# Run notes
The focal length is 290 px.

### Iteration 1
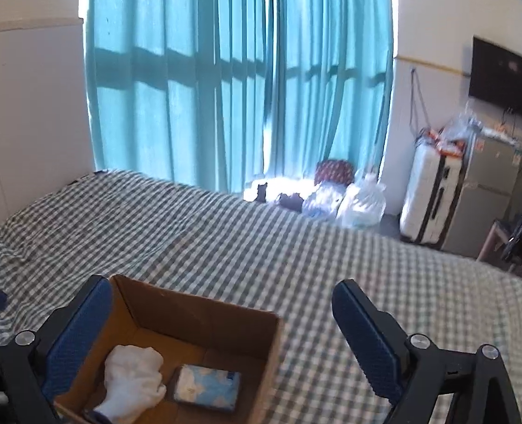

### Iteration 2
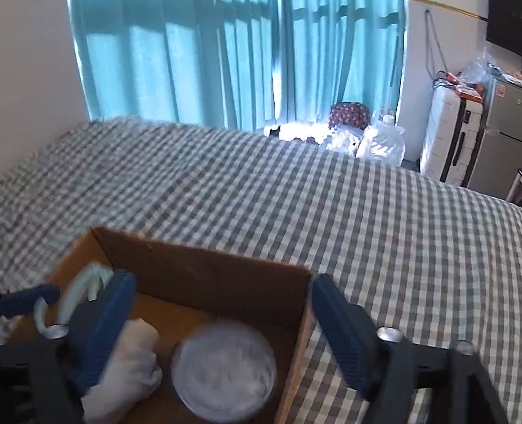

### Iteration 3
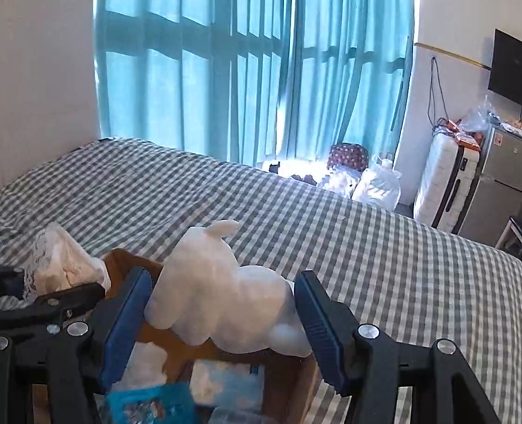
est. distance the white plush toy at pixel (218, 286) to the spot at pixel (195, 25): 1.20 m.
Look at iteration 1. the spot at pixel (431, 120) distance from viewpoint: 1.68 m.
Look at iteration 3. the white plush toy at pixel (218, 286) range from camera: 0.10 m.
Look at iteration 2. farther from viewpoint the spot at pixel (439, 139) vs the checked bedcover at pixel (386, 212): The spot at pixel (439, 139).
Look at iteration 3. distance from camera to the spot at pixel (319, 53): 1.85 m.
